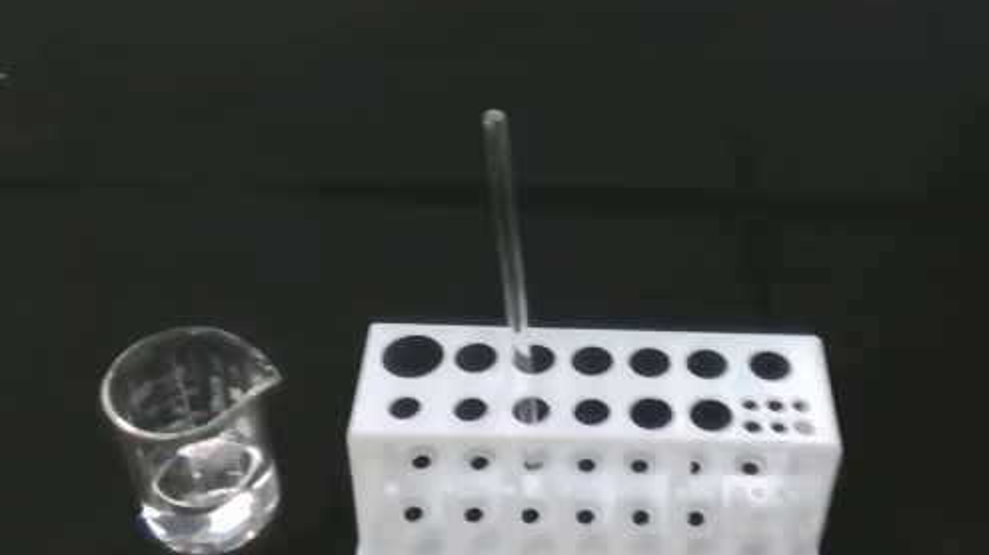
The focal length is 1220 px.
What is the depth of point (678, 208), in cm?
82.8
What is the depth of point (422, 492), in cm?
59.0
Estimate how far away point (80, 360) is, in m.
0.69
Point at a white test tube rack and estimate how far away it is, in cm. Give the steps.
Position in the image: (592, 478)
Endpoints: (348, 428), (839, 437)
Apparent size = √((839 − 348)² + (437 − 428)²) = 491 px
Real size ≈ 22.7 cm
Depth = focal length × real size / apparent size = 1220 × 22.7 / 491 = 56.4 cm
